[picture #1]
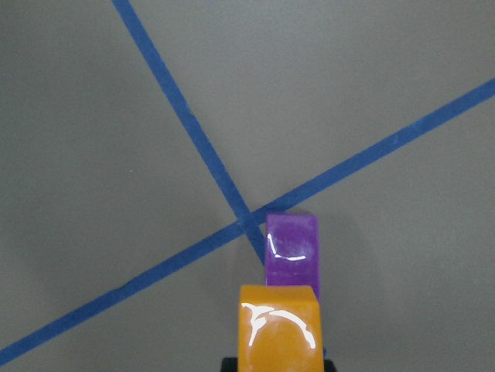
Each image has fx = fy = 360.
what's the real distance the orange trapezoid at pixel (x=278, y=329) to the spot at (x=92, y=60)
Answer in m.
0.207 meters.
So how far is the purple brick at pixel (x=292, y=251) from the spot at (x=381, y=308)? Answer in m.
0.077 meters.
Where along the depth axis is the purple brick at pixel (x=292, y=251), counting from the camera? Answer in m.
0.210 meters.
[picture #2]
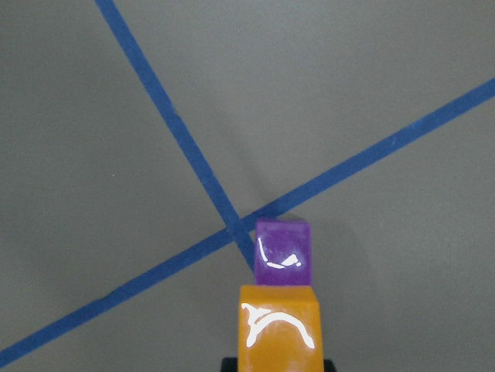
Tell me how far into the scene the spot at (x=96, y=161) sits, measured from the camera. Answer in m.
0.228 meters.
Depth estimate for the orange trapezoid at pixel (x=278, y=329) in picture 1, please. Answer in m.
0.147 meters.
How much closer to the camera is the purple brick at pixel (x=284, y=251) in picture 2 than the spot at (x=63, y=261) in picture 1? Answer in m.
0.049 meters.
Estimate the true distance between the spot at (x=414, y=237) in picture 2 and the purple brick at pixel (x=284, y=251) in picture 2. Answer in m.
0.084 meters.
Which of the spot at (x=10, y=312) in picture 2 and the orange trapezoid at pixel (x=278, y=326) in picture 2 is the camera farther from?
The spot at (x=10, y=312) in picture 2.
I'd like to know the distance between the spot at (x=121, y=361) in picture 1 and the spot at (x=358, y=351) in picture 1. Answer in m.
0.159 meters.
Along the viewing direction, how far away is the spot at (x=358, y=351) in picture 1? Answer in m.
0.234 meters.
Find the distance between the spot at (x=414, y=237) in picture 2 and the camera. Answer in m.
0.217 meters.
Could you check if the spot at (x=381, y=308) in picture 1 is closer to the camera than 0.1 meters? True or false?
False.
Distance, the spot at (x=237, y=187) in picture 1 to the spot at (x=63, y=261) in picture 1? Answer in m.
0.130 meters.
